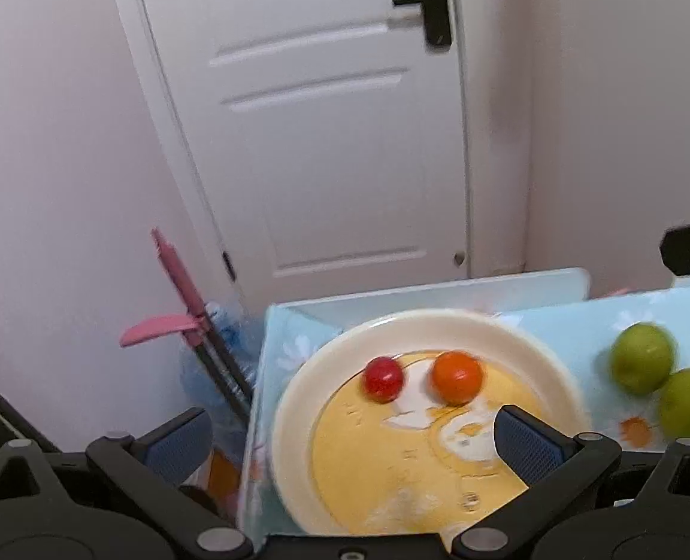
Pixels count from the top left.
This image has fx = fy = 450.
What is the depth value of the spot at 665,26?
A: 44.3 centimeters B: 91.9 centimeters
A
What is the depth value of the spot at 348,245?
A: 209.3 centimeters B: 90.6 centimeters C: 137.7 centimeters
C
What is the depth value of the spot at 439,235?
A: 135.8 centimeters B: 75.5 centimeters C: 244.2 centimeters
A
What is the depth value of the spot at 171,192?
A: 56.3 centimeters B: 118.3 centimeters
B
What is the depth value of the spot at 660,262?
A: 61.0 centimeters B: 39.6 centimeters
A
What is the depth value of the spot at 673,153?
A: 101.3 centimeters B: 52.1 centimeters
B
